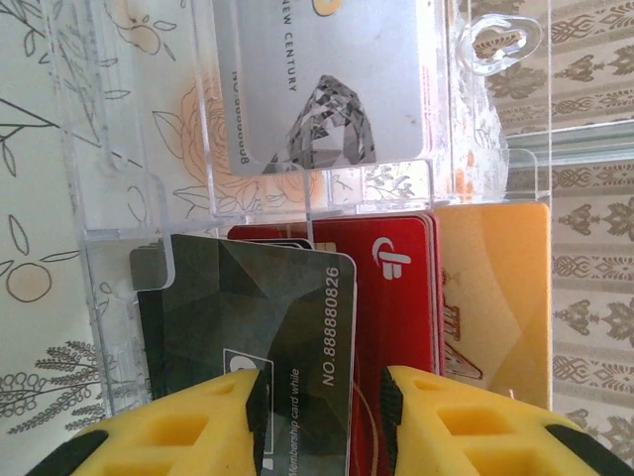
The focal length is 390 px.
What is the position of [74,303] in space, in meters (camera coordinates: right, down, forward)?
(-0.064, 0.017, 0.100)

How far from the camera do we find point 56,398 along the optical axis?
9.7 centimetres

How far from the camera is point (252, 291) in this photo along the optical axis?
0.090 meters

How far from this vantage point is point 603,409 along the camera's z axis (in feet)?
1.544

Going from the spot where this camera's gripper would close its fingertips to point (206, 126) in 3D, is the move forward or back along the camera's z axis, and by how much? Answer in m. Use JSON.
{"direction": "forward", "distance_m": 0.040}

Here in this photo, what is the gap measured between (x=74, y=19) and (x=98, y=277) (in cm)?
6.7

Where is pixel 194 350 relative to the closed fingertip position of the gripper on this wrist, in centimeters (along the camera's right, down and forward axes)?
(-3.4, -0.6, 0.7)

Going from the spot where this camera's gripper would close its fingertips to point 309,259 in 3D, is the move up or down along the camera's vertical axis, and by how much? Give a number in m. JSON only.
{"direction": "up", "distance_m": 0.031}

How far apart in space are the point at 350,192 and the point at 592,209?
511mm

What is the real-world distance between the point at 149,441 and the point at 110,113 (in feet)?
0.282

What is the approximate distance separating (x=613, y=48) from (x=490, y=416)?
1.738ft

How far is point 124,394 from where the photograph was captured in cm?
11.1

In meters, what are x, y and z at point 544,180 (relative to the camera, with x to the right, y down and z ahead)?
(0.352, -0.089, 0.602)

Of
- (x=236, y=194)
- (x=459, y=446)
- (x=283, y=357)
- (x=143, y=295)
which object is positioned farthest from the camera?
(x=236, y=194)

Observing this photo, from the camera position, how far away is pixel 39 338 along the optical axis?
0.093 m

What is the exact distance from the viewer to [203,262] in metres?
0.096

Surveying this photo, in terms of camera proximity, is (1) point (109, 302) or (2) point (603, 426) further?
(2) point (603, 426)

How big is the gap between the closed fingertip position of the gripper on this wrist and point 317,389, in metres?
0.009

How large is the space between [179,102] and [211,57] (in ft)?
0.075

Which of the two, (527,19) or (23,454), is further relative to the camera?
(527,19)

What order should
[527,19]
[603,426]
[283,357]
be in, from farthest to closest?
[603,426]
[527,19]
[283,357]

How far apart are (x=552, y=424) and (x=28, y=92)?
0.423ft

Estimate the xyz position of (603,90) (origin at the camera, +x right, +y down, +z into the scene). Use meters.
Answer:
(0.366, -0.189, 0.492)

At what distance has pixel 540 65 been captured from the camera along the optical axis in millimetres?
470

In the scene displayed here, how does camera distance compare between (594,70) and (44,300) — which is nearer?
(44,300)

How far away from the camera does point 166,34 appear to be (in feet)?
0.394

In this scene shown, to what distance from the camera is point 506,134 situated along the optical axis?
0.622 m
